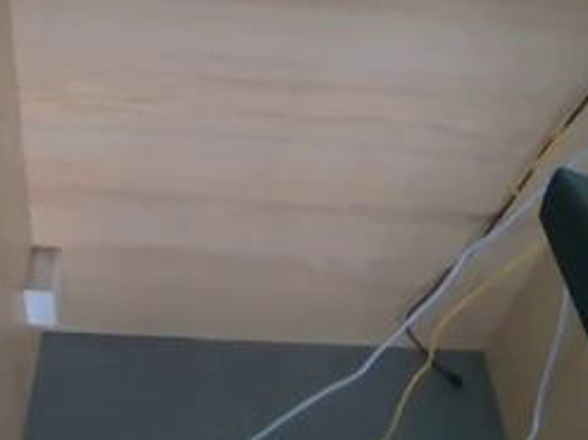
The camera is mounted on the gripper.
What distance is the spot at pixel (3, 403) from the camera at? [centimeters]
97.9
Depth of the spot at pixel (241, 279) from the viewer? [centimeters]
125.0
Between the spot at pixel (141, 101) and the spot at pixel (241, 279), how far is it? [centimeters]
37.0
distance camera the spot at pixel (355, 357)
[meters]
1.367
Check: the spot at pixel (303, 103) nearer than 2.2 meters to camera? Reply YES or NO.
YES
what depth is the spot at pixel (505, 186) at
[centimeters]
115.3
